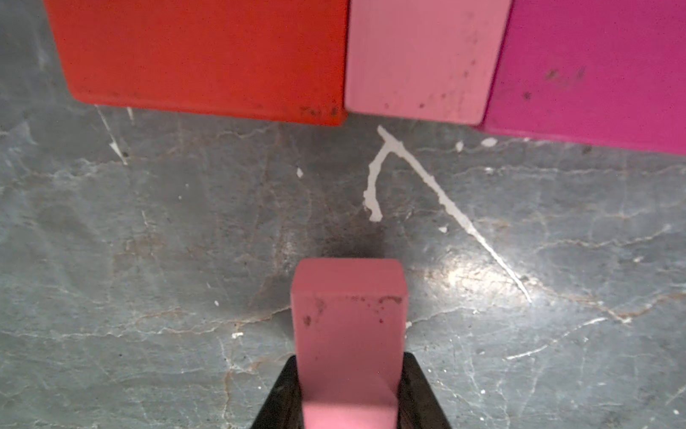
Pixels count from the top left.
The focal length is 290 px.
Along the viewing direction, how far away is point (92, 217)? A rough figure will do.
9 cm
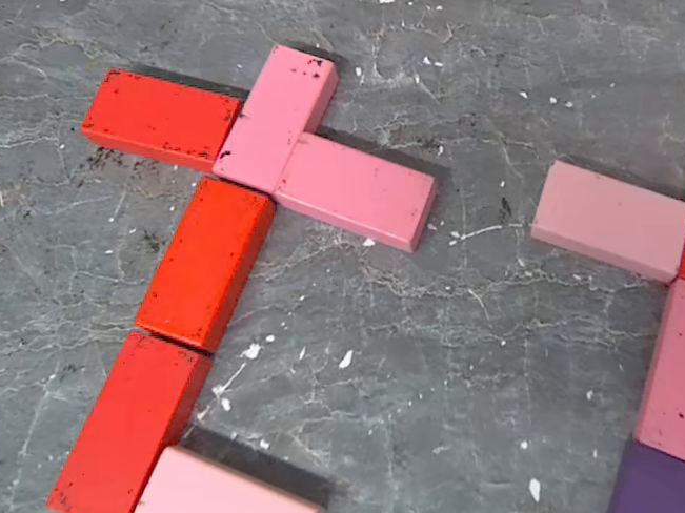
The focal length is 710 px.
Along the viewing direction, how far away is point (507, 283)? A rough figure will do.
29 cm
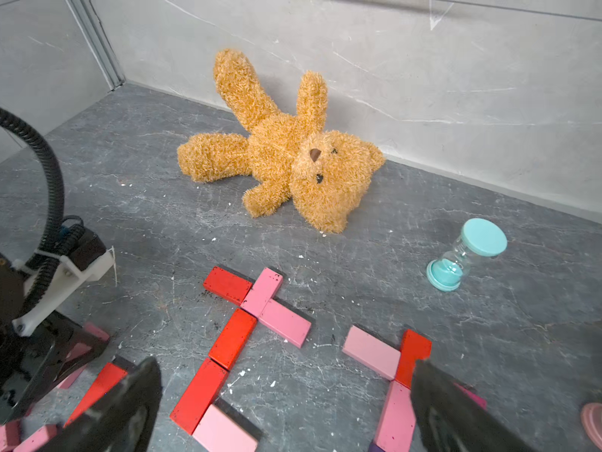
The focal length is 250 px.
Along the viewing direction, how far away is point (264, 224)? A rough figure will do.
41 cm
